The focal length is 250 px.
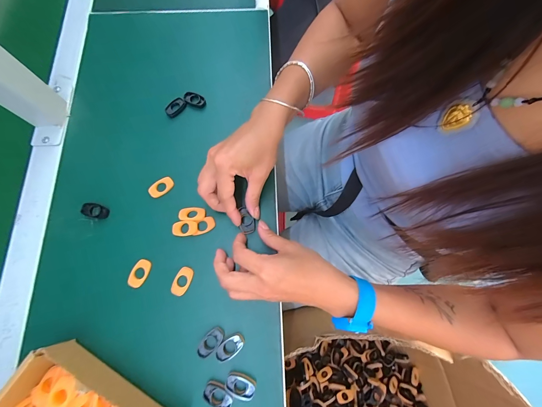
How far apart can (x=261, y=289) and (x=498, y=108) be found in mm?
241

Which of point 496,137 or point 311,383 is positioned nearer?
point 496,137

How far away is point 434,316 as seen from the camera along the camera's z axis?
26.3cm

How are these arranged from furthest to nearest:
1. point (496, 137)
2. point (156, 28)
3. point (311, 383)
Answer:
point (311, 383)
point (156, 28)
point (496, 137)

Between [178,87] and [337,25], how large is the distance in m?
0.285

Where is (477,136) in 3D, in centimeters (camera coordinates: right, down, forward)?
(15.3, -4.9, 18.7)

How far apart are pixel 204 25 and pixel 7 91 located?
0.289 meters

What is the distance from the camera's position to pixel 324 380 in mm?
507

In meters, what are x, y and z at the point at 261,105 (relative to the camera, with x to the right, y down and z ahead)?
(-0.011, -0.119, 0.306)

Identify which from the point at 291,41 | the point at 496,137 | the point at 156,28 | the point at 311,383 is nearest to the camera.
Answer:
the point at 496,137

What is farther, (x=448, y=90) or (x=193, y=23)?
(x=193, y=23)

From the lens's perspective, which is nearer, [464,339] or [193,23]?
[464,339]

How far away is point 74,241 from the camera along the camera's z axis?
0.315 metres

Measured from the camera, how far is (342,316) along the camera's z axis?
27.1 cm

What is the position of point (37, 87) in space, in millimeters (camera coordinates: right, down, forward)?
(-296, -147, 322)

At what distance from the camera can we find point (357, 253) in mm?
451

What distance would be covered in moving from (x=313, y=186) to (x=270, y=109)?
23.0cm

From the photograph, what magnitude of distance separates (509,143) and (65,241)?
0.448 metres

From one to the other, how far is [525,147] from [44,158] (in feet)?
1.692

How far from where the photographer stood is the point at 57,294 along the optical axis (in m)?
0.288

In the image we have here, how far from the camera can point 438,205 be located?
0.691 feet

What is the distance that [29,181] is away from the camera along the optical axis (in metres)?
0.344

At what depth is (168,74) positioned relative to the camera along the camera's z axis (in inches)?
17.71
